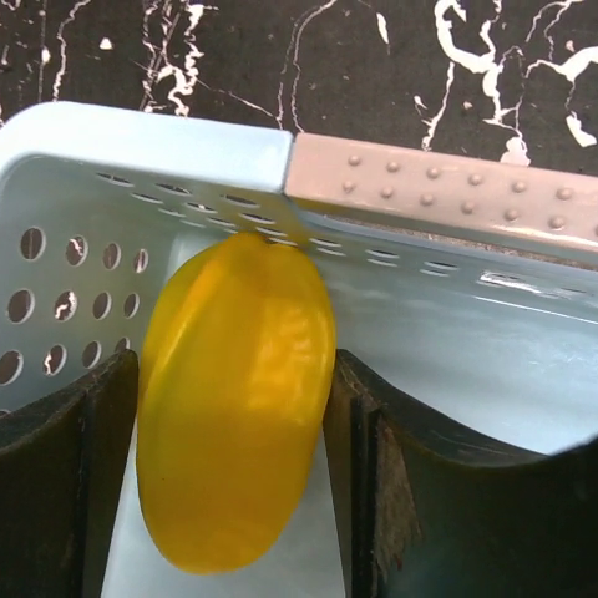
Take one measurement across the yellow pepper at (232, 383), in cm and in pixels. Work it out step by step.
True size ≈ 8.8 cm
Endpoints: (188, 571), (266, 241)
Size in the image = √((266 − 188)² + (571 − 241)²) = 339 px
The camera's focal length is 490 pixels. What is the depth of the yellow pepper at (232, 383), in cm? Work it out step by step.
Distance from the camera = focal length × true size ÷ size in the image = 490 × 8.8 ÷ 339 = 12.7 cm
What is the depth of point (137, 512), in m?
0.179
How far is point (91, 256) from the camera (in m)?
0.129
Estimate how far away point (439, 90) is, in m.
0.155
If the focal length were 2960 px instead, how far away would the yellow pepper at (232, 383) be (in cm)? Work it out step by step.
Distance from the camera = focal length × true size ÷ size in the image = 2960 × 8.8 ÷ 339 = 76.8 cm
